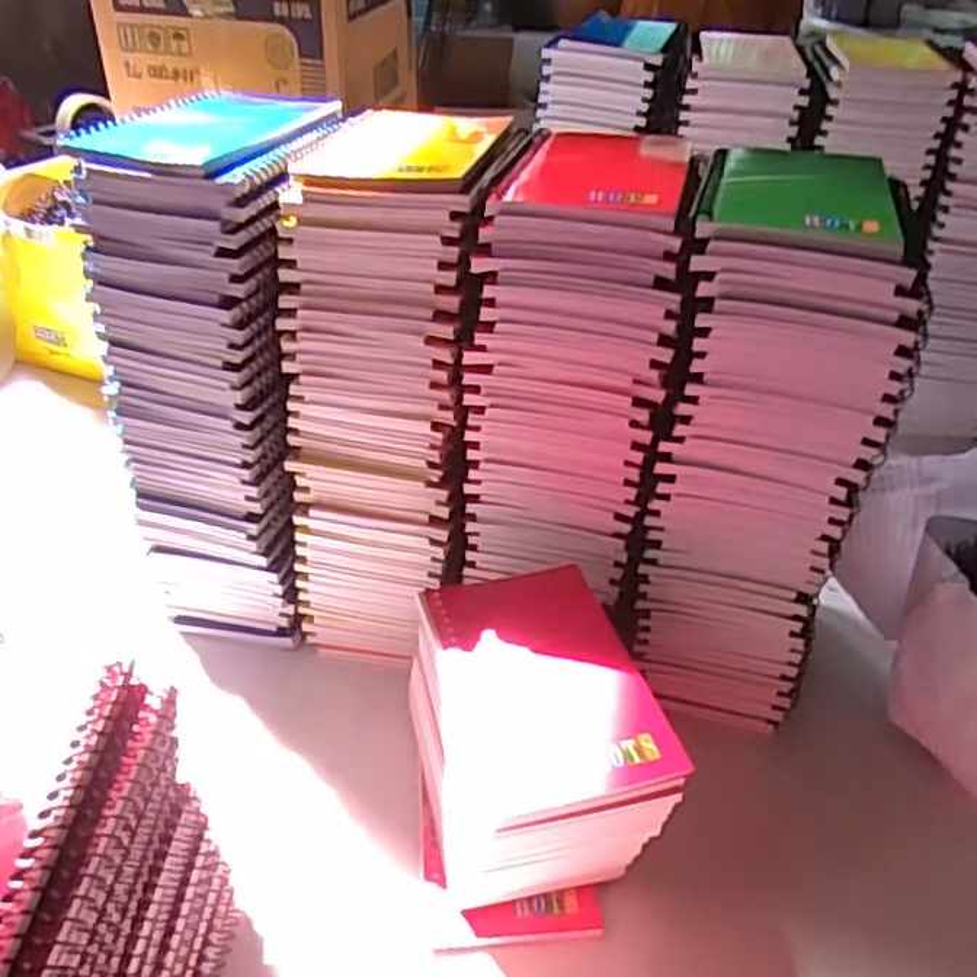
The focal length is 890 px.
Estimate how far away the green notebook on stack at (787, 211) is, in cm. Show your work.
Edges: (702, 194), (901, 220)
Physical size ≈ 9.1 cm
Size in the image = √((901 − 702)² + (220 − 194)²) = 201 px
Distance from the camera = focal length × physical size ÷ size in the image = 890 × 9.1 ÷ 201 = 40.3 cm
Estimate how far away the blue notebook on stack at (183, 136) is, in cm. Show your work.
Edges: (86, 162), (337, 100)
Physical size ≈ 13.4 cm
Size in the image = √((337 − 86)² + (162 − 100)²) = 259 px
Distance from the camera = focal length × physical size ÷ size in the image = 890 × 13.4 ÷ 259 = 46.0 cm
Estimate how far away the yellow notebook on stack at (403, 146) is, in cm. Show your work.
Edges: (291, 176), (516, 126)
Physical size ≈ 11.6 cm
Size in the image = √((516 − 291)² + (176 − 126)²) = 230 px
Distance from the camera = focal length × physical size ÷ size in the image = 890 × 11.6 ÷ 230 = 44.9 cm
